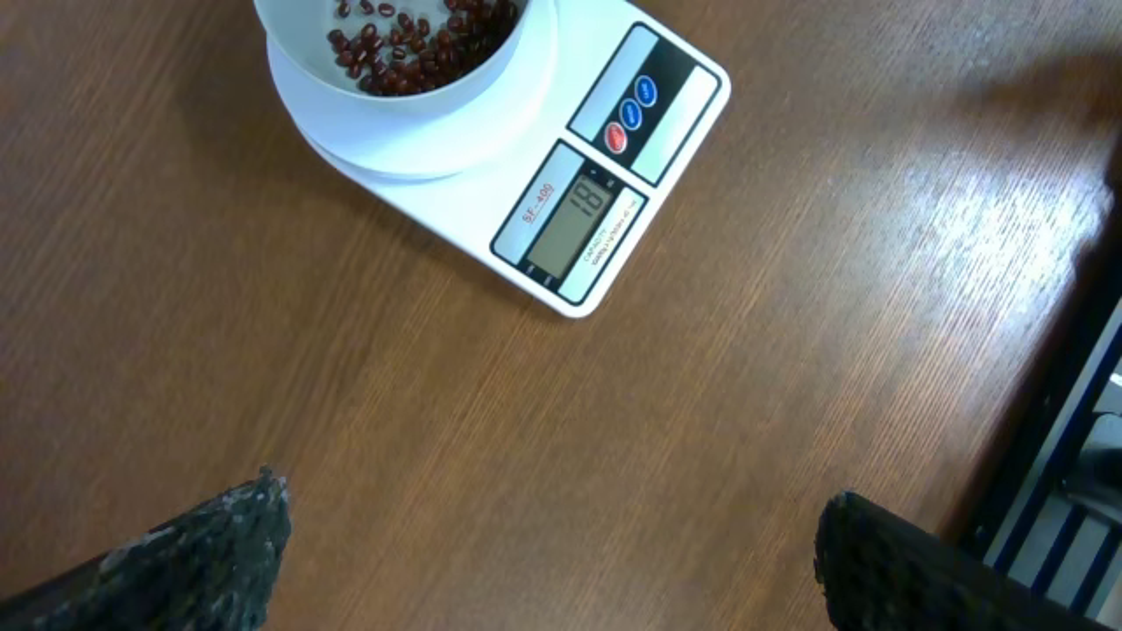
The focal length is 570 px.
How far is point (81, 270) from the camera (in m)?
0.315
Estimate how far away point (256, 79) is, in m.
0.318
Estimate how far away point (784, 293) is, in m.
0.305
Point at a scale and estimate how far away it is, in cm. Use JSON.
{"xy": [535, 174], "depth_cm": 28.8}
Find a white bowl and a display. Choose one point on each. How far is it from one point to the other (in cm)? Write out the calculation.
White bowl: at (298, 35), depth: about 25.4 cm
Display: at (586, 202), depth: about 29.1 cm
Offset in the image plane: about 14.7 cm
Depth offset = 29.1 - 25.4 = 3.7 cm
Total distance = sqrt(offset in the image plane^2 + depth offset^2) = sqrt(14.7^2 + 3.7^2) = 15.2 cm
